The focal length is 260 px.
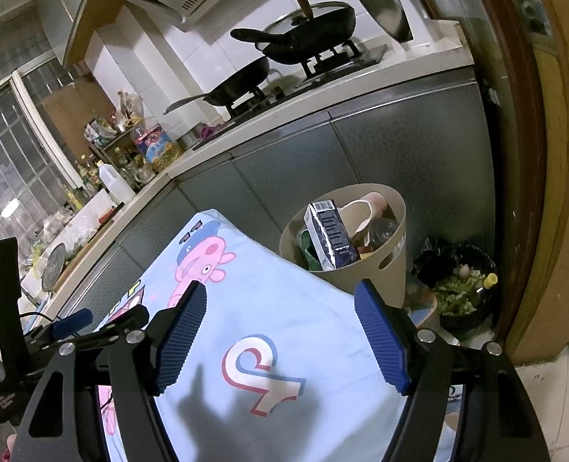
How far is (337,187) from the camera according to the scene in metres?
0.712

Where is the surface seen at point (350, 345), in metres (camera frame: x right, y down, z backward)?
(0.063, 0.111, -0.225)

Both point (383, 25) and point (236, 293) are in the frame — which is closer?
point (236, 293)

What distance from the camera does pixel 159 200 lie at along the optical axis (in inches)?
38.97

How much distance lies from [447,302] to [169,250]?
793 millimetres

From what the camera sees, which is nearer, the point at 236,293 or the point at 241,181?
the point at 236,293

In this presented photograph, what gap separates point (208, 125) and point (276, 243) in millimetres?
781

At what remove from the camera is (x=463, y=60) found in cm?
31.6

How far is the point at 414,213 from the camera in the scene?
0.652m

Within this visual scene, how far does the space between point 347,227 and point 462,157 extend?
358 millimetres

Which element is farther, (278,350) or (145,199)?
(145,199)

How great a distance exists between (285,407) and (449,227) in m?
0.653

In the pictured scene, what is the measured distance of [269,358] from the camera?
25.9 cm

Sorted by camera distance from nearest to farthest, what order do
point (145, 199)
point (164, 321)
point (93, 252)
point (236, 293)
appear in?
point (164, 321), point (236, 293), point (93, 252), point (145, 199)

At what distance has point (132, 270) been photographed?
0.874 metres

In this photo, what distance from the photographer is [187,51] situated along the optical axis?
42.58 inches

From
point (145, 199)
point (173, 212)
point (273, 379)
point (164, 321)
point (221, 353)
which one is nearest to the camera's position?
point (164, 321)

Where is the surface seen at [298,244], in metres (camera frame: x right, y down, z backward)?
(0.024, 0.023, -0.450)

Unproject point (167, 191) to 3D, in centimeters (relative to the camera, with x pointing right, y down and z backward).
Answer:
(-50.5, -17.0, -102.5)

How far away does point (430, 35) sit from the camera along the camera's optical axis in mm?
398

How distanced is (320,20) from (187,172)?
2.439ft

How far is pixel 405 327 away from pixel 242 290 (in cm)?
30.1

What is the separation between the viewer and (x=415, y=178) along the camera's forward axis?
1.892 ft
